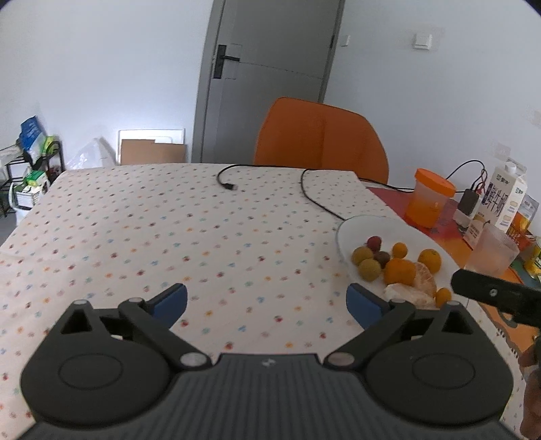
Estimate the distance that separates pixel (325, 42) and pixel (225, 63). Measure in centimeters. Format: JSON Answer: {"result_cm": 72}
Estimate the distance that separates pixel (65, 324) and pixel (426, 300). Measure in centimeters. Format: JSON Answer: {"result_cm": 31}
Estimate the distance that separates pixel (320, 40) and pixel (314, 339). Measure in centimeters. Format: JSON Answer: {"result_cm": 184}
